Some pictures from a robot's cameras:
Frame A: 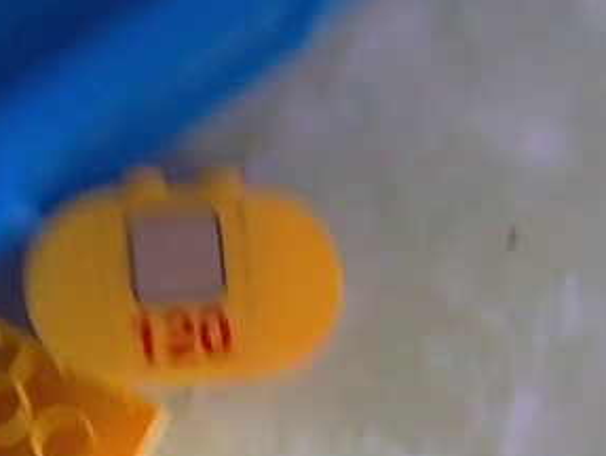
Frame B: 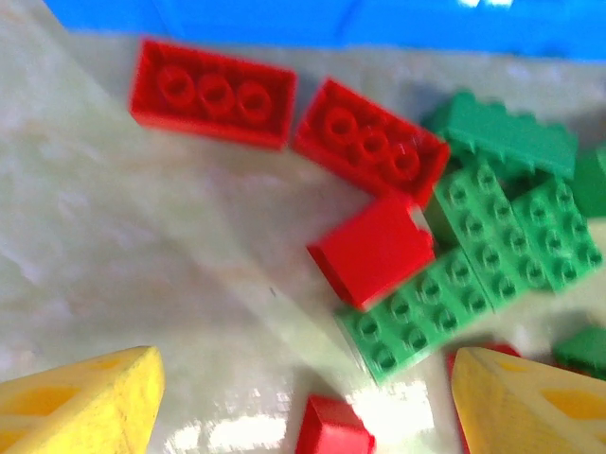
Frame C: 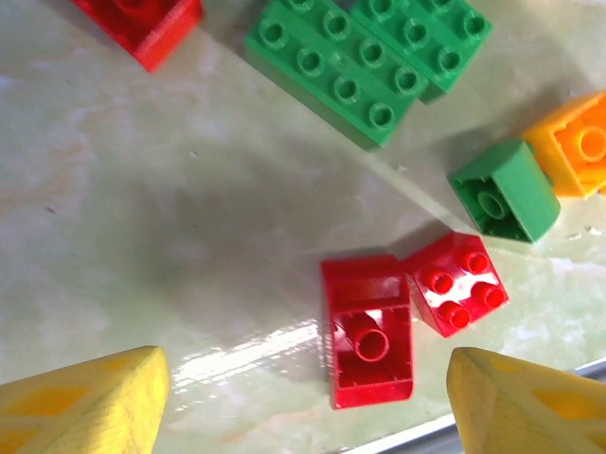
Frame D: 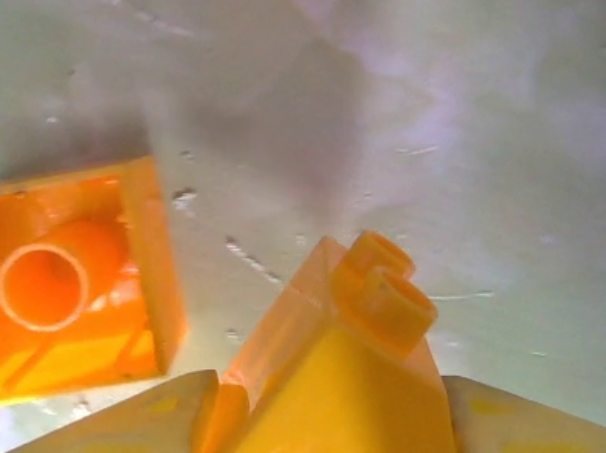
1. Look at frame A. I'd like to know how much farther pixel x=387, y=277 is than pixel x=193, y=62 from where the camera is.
About 5.1 cm
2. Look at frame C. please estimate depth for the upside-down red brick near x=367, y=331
About 14.1 cm
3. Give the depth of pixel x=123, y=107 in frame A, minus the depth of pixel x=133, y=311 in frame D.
4.9 cm
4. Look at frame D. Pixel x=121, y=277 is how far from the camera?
About 10.0 cm
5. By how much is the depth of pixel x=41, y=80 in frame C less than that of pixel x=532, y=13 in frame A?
8.3 cm
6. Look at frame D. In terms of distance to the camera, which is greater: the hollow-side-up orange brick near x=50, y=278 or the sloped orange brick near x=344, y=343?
The hollow-side-up orange brick
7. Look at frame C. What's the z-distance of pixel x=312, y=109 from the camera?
About 15.3 cm
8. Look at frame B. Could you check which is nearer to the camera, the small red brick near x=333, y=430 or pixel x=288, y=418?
The small red brick near x=333, y=430
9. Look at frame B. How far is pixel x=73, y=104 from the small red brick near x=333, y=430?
About 17.6 cm
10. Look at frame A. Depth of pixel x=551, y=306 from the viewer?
About 21.1 cm
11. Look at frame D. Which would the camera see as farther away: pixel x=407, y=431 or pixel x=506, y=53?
Pixel x=506, y=53
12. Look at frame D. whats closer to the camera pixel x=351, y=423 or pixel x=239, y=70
Pixel x=351, y=423
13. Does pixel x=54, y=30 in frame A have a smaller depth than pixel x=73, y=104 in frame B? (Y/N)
N
